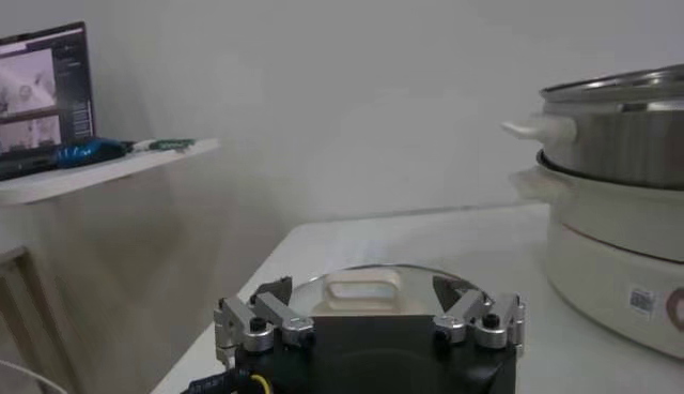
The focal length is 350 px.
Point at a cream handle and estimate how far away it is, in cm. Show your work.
Pixel: (552, 129)
Endpoints: (501, 124), (576, 133)
Size in pixels = √((576 - 501)² + (133 - 124)²) = 76 px
Actual size ≈ 7.1 cm
Depth = focal length · actual size / size in pixels = 350 · 7.1 / 76 = 32.7 cm
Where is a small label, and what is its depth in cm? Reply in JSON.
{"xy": [642, 297], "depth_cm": 27.7}
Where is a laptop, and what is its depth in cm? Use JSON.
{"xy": [46, 89], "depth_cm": 67.6}
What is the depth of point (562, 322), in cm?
33.8
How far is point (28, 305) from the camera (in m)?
0.96
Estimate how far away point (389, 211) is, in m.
0.72
